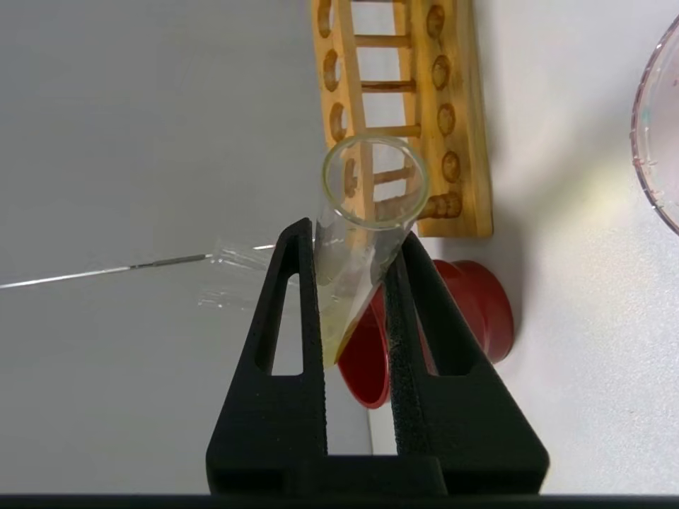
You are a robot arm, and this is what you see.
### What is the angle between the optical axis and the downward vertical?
approximately 67°

